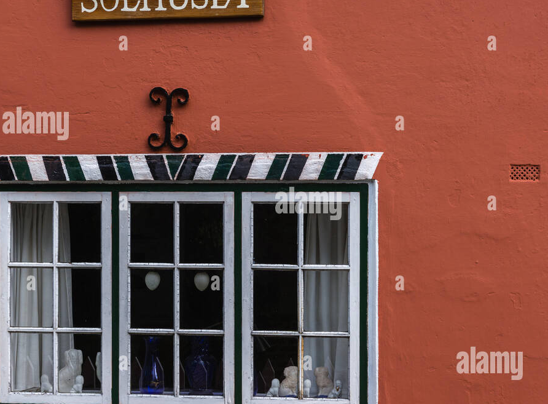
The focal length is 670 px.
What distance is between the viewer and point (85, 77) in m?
4.32

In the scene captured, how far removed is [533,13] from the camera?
4.00 m

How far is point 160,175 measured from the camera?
4.21m

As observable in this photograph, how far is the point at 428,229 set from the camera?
400cm

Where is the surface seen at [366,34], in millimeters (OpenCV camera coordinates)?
(564, -1015, 4120)

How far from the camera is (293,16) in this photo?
418cm

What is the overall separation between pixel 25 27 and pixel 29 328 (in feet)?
6.27

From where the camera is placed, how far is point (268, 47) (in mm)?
4195

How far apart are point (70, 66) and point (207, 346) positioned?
1961 millimetres

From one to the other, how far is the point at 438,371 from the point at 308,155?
4.99 feet

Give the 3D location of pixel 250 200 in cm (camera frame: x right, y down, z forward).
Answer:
(-14, -1, 418)

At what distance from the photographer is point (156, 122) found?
424 cm

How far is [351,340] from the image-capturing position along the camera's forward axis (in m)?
4.08

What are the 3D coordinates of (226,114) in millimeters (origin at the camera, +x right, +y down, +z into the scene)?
(-291, -539, 4193)

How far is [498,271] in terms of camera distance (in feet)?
12.9

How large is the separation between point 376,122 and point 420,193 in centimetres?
51

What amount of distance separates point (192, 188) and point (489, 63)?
1.96 metres

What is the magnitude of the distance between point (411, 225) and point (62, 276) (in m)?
2.24
